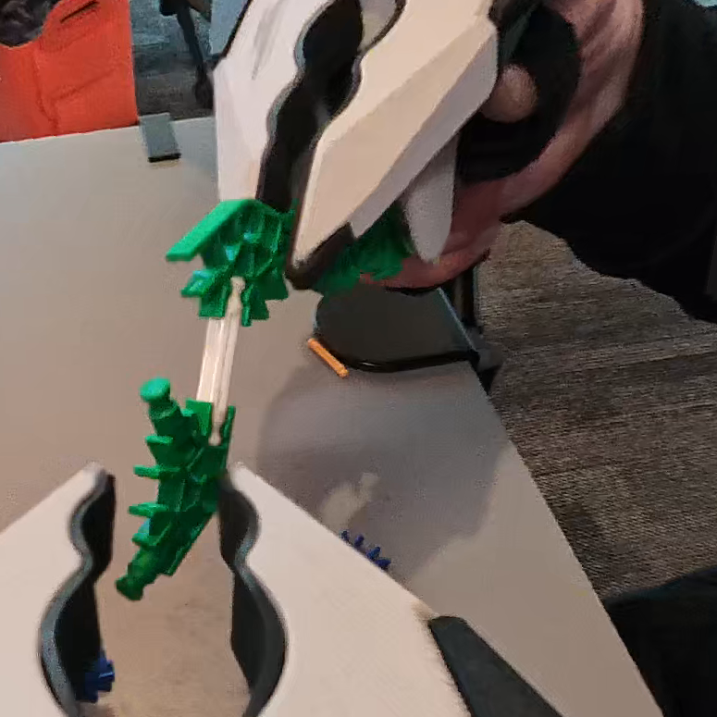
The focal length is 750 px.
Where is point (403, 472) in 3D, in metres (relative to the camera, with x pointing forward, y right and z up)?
(0.327, 0.017, -0.050)

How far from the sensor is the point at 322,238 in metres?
0.164

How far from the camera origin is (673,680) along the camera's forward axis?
380 mm

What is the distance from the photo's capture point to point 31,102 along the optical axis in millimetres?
1578

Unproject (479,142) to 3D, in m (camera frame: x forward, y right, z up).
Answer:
(0.220, 0.026, 0.050)

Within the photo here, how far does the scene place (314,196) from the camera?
166mm

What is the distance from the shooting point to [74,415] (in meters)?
0.318

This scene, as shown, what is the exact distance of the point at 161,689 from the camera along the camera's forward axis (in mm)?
235

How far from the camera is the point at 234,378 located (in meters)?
0.348

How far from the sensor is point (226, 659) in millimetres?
249

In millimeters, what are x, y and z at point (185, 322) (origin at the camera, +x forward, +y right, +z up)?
(371, -86, 17)

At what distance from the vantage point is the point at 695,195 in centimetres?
33.9
